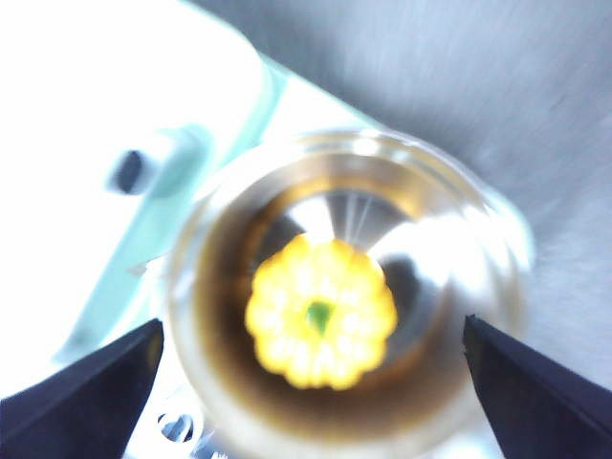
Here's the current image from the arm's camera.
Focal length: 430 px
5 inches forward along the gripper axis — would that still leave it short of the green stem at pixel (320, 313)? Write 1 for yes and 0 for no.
0
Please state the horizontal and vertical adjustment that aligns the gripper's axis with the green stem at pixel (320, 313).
right: 0.1 inches and down: 1.9 inches
